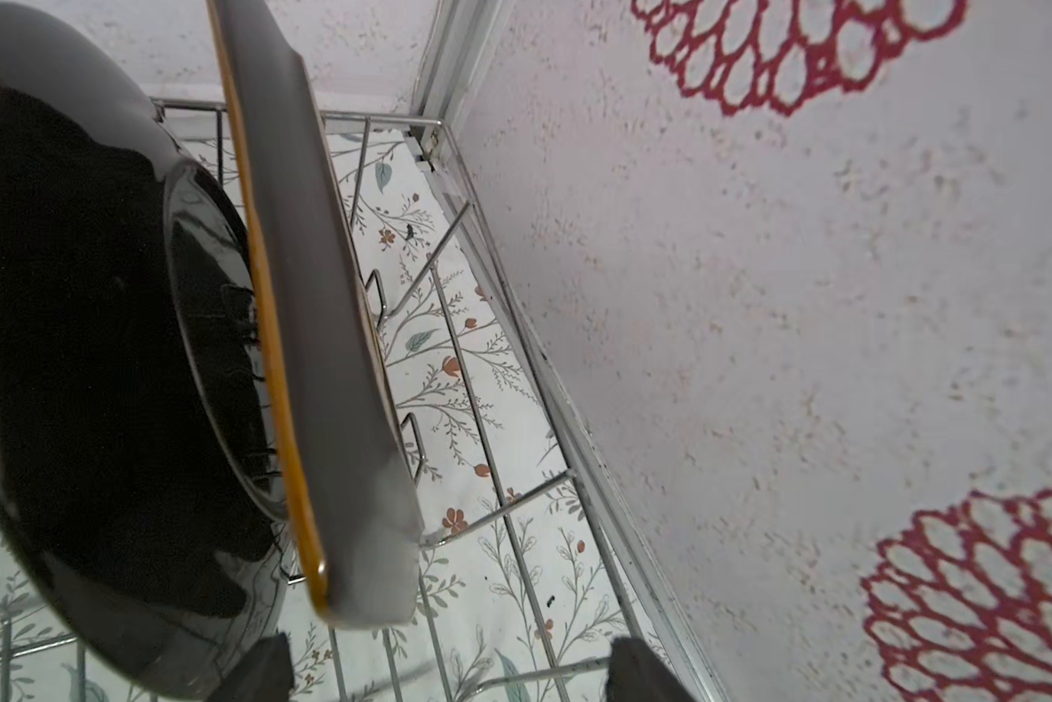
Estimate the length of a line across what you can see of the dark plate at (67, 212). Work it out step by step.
Actual size ≈ 17.3 cm
Edge pixels: (45, 15), (138, 682)
Size in pixels = √((138 - 45)² + (682 - 15)²) = 673 px
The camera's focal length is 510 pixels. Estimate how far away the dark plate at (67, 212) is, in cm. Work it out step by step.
Distance = focal length · actual size / size in pixels = 510 · 17.3 / 673 = 13.1 cm
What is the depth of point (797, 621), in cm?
33.4
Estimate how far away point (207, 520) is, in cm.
14.4
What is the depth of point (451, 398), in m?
0.36
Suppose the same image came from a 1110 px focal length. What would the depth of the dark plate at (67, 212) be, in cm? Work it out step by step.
Distance = focal length · actual size / size in pixels = 1110 · 17.3 / 673 = 28.5 cm
